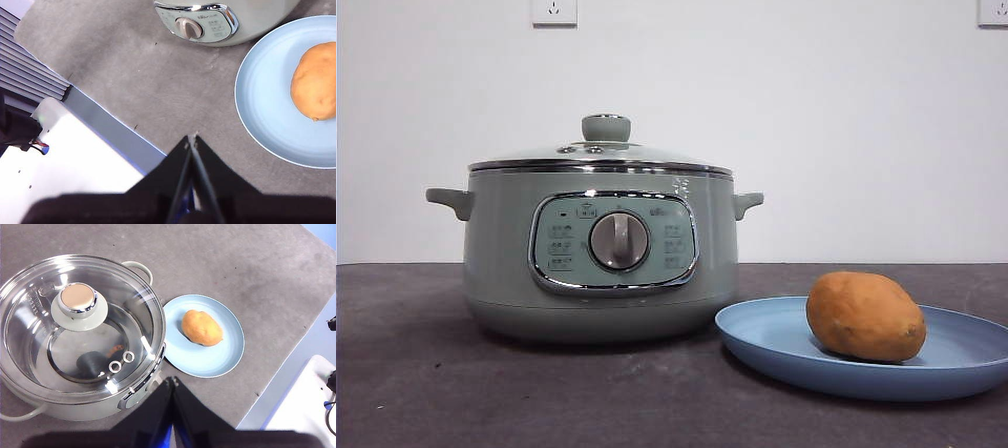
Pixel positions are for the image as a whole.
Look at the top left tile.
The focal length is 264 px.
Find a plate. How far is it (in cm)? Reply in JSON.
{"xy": [263, 109], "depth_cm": 36.0}
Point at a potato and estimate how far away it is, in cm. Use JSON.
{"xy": [322, 79], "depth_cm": 28.9}
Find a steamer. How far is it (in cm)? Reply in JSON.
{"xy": [275, 5], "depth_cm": 34.4}
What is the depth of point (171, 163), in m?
0.099
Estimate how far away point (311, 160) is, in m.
0.308
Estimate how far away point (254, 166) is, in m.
0.342
